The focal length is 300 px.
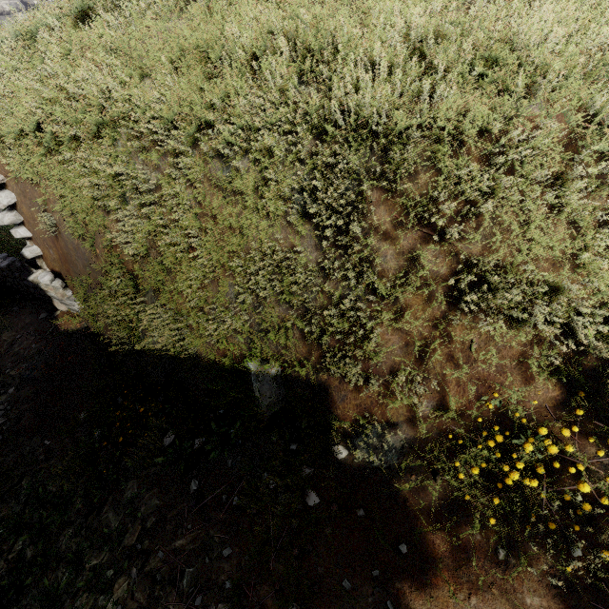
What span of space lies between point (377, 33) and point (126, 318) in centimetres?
361

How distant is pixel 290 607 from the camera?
1955 mm

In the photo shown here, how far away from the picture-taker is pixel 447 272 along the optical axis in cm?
236

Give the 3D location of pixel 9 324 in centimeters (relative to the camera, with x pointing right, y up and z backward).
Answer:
(-495, -34, -512)

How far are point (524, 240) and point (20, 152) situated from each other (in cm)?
510

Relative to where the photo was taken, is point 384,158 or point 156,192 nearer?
point 384,158

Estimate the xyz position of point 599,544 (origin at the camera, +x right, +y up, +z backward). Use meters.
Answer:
(1.63, -1.33, -1.69)

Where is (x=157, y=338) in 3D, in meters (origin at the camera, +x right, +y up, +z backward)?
(-1.66, -0.38, -3.44)

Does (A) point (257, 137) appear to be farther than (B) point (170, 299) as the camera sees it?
No

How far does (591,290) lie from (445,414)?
4.29 feet

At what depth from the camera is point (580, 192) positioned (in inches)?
77.1

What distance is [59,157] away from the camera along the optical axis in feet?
10.4

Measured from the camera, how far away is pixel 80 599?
246cm

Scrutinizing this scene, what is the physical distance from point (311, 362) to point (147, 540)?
80.6 inches

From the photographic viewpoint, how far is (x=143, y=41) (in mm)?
2869

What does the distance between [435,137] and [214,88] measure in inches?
73.2

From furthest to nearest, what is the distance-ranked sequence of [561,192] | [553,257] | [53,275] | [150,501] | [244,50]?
[53,275] > [150,501] > [244,50] > [553,257] > [561,192]

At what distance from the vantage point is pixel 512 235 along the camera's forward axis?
7.13ft

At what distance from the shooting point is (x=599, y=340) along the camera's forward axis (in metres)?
2.14

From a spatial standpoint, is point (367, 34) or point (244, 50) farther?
point (244, 50)

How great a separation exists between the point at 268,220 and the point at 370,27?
1625 millimetres

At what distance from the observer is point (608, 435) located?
1953 mm

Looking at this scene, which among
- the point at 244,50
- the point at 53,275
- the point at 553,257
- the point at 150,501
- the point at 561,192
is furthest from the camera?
the point at 53,275
